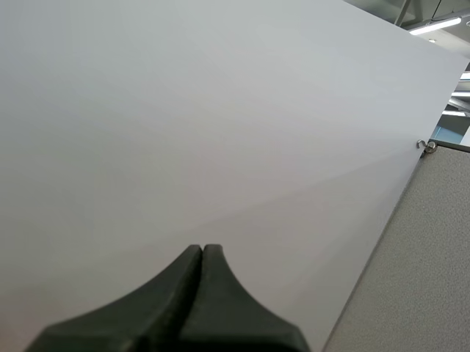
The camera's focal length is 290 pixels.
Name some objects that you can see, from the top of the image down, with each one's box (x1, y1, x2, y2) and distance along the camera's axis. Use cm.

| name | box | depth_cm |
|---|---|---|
| white board | [0, 0, 466, 351] | 48.0 |
| fluorescent ceiling light | [410, 18, 461, 35] | 298.3 |
| gray fabric partition | [325, 147, 470, 352] | 48.0 |

